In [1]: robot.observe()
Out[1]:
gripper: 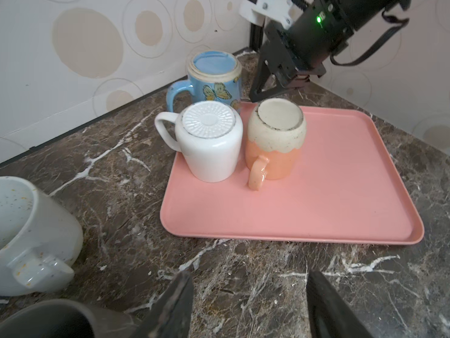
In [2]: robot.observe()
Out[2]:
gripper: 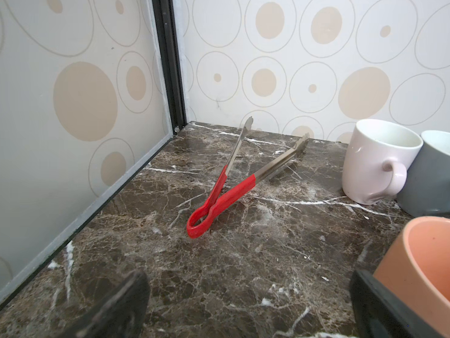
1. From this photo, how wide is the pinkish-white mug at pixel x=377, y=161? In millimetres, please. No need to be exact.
79 millimeters.
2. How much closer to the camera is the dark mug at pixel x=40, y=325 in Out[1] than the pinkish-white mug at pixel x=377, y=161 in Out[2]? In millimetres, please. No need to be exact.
115 millimeters.
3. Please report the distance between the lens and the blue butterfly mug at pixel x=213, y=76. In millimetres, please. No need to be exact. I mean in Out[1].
291 millimeters.
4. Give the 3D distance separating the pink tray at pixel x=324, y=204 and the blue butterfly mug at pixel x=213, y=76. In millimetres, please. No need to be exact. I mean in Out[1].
245 millimeters.
